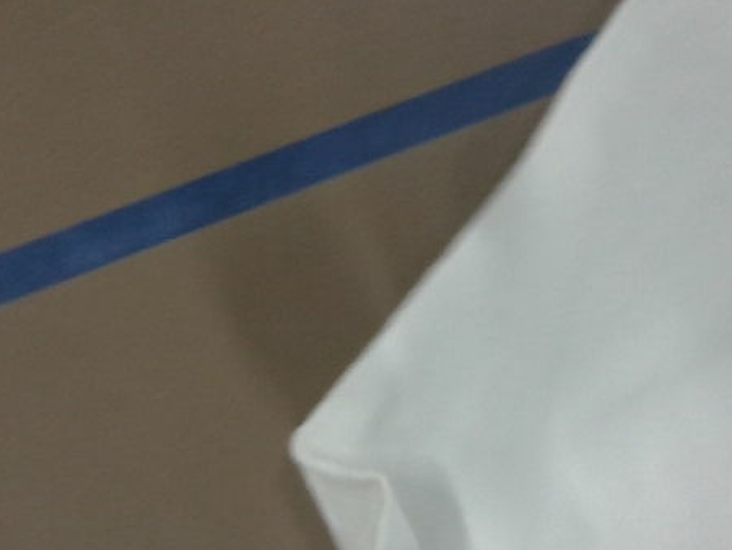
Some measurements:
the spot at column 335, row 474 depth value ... 16.4 centimetres
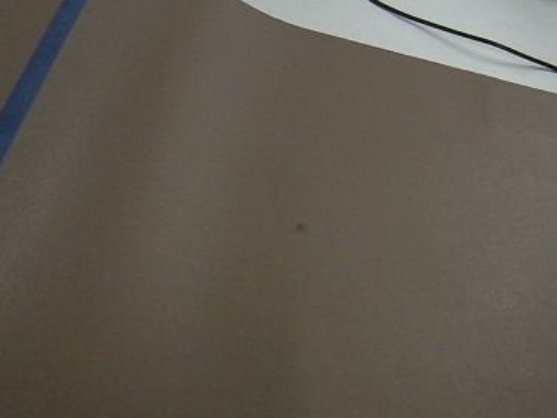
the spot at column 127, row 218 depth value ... 27.0 centimetres
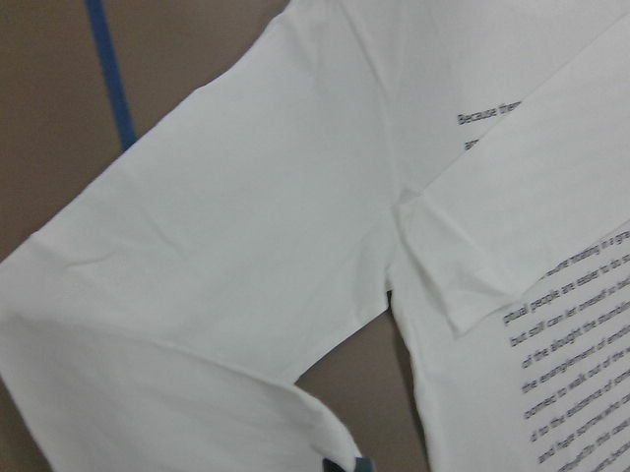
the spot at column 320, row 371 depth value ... 33.5 centimetres
